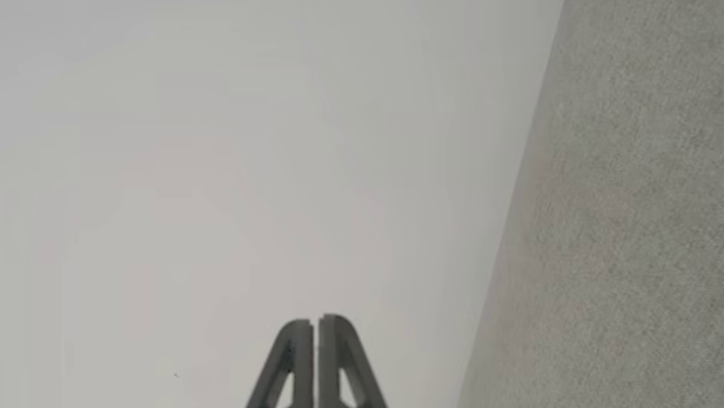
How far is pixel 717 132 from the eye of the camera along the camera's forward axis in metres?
0.195

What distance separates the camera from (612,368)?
23.5 centimetres

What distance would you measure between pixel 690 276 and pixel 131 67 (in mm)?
419

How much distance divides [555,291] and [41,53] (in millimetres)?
417

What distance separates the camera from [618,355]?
9.18 inches

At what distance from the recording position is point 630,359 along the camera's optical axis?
0.226 metres

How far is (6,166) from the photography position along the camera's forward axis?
47.6 cm

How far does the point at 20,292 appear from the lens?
1.746 ft

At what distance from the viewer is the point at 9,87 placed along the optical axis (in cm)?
45.9

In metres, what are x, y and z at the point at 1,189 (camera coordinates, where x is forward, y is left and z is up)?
(0.481, 0.312, 0.014)

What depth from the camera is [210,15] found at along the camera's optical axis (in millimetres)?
468

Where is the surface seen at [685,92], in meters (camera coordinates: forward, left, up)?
(0.212, -0.108, 0.037)

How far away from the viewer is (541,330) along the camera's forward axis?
0.976 ft

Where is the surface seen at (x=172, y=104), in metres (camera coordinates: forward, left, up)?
(0.482, 0.157, 0.083)
